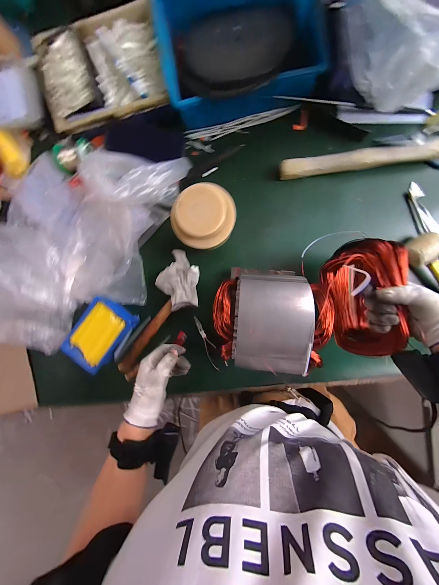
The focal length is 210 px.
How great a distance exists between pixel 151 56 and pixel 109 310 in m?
0.541

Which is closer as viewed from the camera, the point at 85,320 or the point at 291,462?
the point at 291,462

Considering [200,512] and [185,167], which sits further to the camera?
[185,167]

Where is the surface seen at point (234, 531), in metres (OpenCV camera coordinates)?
(0.011, 0.175, 0.156)

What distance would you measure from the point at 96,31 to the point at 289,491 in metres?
0.776

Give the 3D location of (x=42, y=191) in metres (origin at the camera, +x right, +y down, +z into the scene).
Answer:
(-0.383, -0.219, 0.462)

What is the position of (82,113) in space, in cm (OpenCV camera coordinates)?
(-29.1, -38.0, 45.2)

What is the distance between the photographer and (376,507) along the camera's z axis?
0.158m

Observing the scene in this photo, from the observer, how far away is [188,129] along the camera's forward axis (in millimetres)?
468

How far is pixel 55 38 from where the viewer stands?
0.417 metres

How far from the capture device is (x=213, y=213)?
0.358 metres

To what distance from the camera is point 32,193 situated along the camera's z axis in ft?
1.488

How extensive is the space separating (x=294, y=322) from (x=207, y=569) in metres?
0.232

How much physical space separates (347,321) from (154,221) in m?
0.451

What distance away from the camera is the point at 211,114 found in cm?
46.5

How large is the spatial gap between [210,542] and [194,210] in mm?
376

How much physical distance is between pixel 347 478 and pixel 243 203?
0.477 m

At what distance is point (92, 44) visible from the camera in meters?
0.419

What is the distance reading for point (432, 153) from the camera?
41.5cm

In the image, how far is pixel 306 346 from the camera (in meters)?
0.281

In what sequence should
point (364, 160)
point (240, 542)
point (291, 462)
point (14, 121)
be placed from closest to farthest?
point (240, 542)
point (291, 462)
point (364, 160)
point (14, 121)

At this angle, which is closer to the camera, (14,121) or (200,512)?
(200,512)

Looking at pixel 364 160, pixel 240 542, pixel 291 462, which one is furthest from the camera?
pixel 364 160
